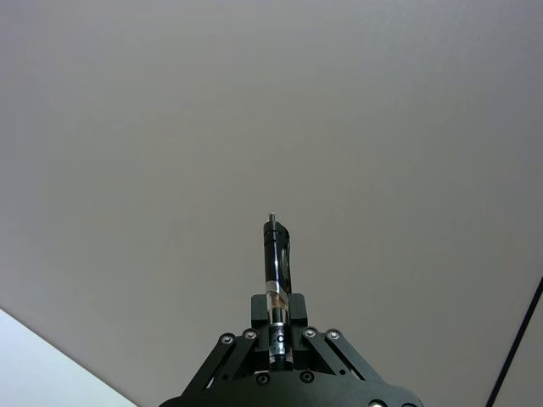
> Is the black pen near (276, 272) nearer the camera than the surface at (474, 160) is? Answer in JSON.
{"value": true}
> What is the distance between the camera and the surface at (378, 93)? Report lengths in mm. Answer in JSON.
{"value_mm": 292}
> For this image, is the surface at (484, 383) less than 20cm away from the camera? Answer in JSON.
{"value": false}
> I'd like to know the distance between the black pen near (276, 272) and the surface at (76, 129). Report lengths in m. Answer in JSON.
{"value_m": 0.352}
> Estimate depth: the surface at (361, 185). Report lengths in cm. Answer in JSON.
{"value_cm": 29.2}
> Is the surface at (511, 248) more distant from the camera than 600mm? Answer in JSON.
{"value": false}
